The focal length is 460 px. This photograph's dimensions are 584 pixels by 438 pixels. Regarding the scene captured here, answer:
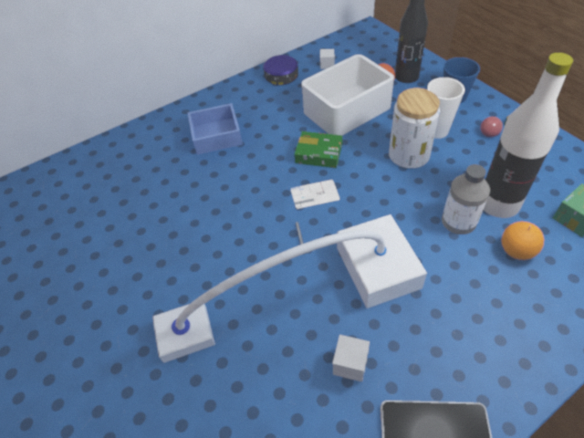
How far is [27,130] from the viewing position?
958mm

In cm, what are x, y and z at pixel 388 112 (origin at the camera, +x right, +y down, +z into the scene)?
(21.8, -24.0, 102.9)

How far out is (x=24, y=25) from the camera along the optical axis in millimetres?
836

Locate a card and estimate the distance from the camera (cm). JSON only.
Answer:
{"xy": [315, 193], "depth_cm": 89.3}

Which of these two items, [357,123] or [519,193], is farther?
[357,123]

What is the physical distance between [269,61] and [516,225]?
0.70m

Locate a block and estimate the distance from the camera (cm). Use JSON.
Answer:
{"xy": [327, 58], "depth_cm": 112.7}

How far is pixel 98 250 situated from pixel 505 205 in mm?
737

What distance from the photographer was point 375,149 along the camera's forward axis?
0.96 meters

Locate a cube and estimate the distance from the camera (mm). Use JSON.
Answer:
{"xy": [350, 358], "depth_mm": 641}

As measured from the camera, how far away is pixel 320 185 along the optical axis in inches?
35.63

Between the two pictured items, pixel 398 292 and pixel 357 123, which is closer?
pixel 398 292

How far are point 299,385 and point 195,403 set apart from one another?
15.1 cm

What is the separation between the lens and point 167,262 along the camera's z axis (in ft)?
2.69

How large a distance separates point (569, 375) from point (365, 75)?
2.395 feet

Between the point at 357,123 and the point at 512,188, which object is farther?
the point at 357,123

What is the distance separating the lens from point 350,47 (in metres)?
1.20

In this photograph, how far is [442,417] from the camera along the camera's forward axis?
0.62m

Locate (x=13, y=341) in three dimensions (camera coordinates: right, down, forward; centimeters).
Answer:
(-44.4, 19.5, 74.7)

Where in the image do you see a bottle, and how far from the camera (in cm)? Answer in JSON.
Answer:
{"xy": [466, 201], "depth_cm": 74.0}

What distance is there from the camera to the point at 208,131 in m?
1.03
